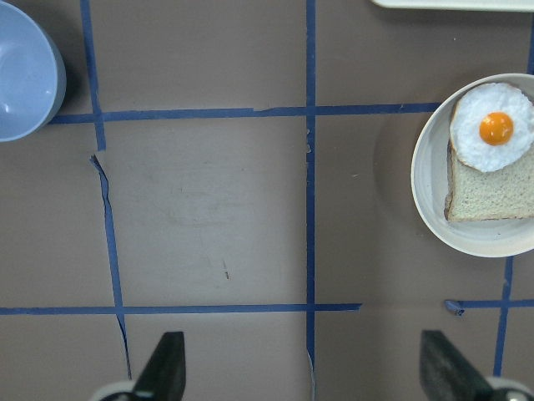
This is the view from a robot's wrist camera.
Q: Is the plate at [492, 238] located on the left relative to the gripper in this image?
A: no
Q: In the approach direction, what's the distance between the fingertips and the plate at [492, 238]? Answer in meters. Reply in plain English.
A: Measured along the approach axis, the fingertips are short of the plate at [492, 238] by 0.294 m.
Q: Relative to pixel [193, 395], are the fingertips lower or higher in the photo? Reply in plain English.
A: In the photo, the fingertips appear higher than pixel [193, 395].
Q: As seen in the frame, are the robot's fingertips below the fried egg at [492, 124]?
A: Yes.
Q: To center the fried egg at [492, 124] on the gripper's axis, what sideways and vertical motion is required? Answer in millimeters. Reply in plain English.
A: The in-plane displacement from the gripper axis to the fried egg at [492, 124] amounts to 222 mm to the right and 112 mm up.
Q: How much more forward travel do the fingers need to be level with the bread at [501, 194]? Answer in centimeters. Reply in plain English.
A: Projected onto the approach axis, the distance from the fingertips to the bread at [501, 194] comes to 27.8 cm.
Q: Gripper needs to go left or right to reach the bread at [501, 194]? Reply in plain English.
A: In the photo, the bread at [501, 194] is found to the right of the gripper.
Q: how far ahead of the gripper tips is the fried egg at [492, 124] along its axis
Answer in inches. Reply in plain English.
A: Projected onto the approach axis, the distance from the fingertips to the fried egg at [492, 124] comes to 10.1 in.
